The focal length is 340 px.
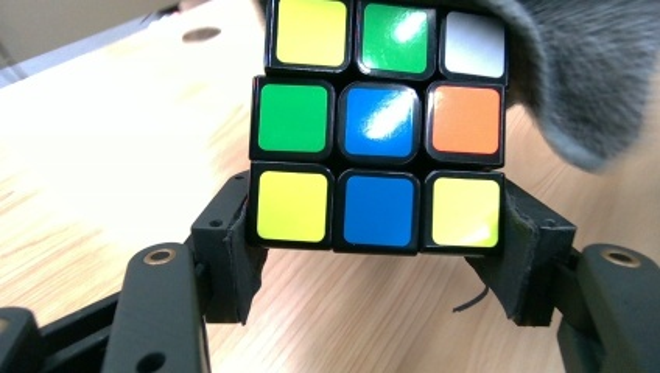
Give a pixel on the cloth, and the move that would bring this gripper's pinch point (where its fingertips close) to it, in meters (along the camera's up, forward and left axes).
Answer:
(592, 76), offset (0.035, -0.011, -0.069)

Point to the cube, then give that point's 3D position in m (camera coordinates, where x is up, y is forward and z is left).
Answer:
(379, 123), at (0.015, 0.078, -0.011)

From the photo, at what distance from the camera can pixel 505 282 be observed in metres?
0.08

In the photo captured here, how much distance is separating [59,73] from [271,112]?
0.41 meters

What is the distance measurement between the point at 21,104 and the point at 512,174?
43.1cm

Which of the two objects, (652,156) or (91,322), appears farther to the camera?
(652,156)

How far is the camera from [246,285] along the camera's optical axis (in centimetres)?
8.0

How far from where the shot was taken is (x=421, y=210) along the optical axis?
0.08 m

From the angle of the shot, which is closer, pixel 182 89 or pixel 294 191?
pixel 294 191

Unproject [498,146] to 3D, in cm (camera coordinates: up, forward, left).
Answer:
(0.9, 7.9, -4.0)

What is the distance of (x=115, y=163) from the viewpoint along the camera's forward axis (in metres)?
0.25

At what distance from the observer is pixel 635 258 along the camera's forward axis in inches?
2.56

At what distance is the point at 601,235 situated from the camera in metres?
0.18

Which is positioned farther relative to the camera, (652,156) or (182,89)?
(182,89)

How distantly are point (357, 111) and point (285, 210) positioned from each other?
0.093 ft

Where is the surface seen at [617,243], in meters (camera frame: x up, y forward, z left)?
(-0.030, 0.175, -0.151)

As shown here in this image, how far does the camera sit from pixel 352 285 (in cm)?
17.0

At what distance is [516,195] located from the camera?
0.08m
